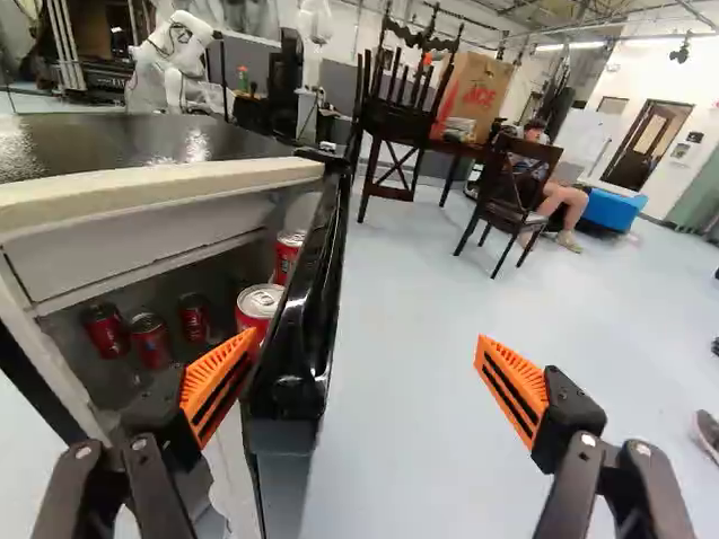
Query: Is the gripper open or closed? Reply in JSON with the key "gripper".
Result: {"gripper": "open"}
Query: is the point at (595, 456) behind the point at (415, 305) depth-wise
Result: No
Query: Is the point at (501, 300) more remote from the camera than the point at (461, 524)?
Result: Yes
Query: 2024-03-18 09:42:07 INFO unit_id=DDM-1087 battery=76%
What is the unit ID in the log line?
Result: The unit ID is DDM-1087.
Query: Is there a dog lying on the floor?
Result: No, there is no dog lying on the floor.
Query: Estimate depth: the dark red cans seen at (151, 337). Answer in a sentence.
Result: The dark red cans seen at (151, 337) appear at a camera distance of 487 millimeters.
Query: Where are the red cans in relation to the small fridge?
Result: The red cans are inside the open small fridge.
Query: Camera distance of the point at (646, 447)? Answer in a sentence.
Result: The range from the camera to the point at (646, 447) is 90 millimeters.
